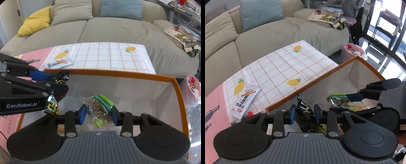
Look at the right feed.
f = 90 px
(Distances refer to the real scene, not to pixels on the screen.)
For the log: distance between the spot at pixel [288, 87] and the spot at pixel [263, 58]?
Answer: roughly 8.7 inches
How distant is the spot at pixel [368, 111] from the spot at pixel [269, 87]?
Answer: roughly 11.7 inches
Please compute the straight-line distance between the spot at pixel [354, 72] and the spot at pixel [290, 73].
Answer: roughly 9.2 inches
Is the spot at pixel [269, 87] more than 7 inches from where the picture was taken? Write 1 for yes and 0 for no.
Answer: 1
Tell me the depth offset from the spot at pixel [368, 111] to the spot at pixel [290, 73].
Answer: roughly 9.8 inches
